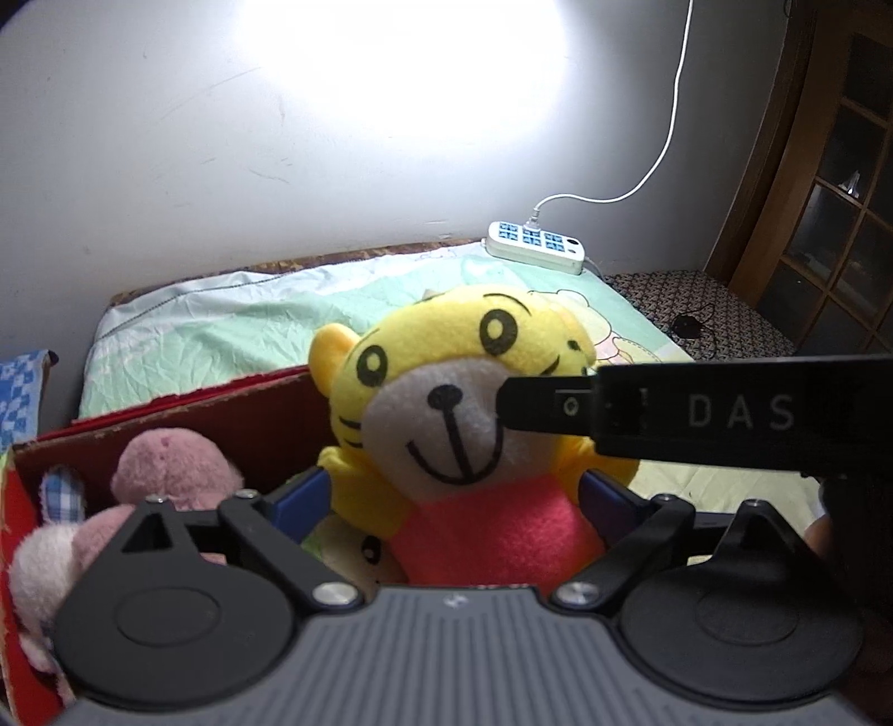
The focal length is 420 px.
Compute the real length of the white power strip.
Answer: 16.7 cm
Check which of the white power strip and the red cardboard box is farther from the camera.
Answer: the white power strip
